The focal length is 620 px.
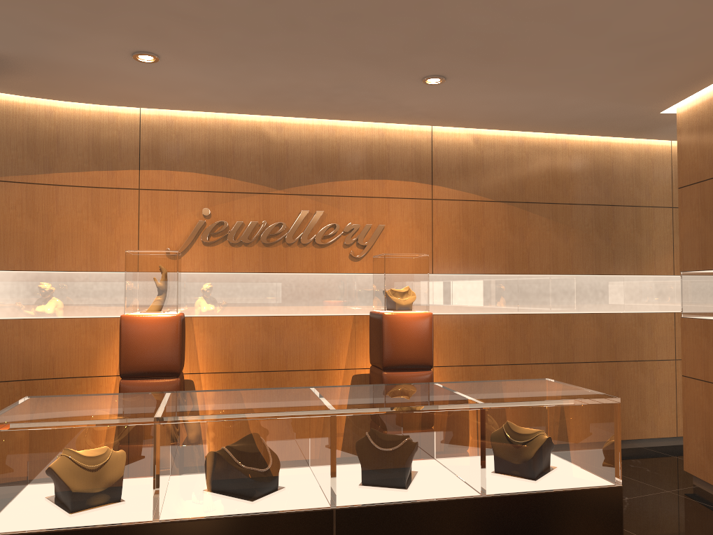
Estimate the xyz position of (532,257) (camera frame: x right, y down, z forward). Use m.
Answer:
(1.83, -0.11, 6.42)

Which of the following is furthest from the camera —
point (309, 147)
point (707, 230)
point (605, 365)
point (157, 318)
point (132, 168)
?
point (605, 365)

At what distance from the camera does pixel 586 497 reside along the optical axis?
2603mm

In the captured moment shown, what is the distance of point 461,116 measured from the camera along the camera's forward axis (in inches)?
228

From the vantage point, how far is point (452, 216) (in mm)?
6245

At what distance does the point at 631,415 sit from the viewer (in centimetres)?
661

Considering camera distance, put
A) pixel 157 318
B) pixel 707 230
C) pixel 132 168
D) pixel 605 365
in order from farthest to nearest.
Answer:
pixel 605 365
pixel 132 168
pixel 707 230
pixel 157 318

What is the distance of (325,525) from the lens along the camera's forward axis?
7.73ft

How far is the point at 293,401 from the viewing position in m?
2.57

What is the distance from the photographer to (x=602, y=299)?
6590mm

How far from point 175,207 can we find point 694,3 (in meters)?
4.27

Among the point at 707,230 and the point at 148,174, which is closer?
the point at 707,230

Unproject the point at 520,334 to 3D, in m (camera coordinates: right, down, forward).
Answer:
(1.69, 0.69, 6.36)

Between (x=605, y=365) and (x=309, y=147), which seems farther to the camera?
(x=605, y=365)

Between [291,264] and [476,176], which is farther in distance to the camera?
[476,176]

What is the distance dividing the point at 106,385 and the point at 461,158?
399cm

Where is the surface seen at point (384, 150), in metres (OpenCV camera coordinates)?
(0.28, -1.15, 6.11)

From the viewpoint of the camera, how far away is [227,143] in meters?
5.78

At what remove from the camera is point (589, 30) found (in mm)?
3884

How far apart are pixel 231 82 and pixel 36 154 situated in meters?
1.88

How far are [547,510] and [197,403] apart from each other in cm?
150

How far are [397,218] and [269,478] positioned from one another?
4064mm

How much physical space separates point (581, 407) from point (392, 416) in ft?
2.73
